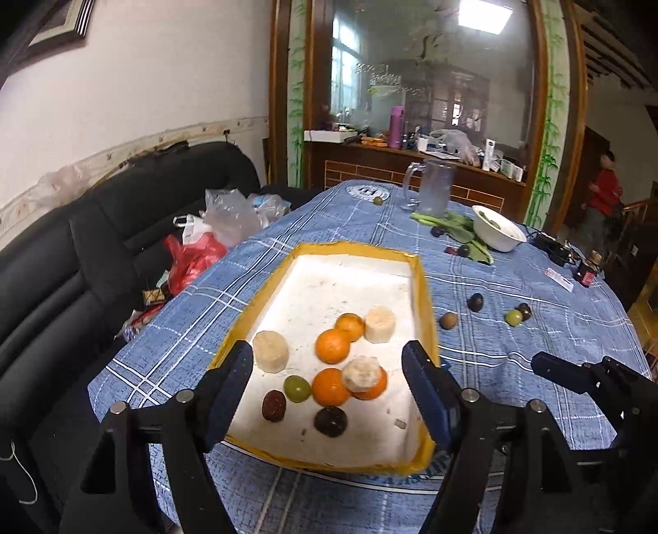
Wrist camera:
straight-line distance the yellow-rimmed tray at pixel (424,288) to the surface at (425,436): 7.2 inches.
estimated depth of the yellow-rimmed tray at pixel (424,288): 11.6 inches.
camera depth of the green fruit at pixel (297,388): 8.2 inches.
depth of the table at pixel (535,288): 14.5 inches.
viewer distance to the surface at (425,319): 10.4 inches.
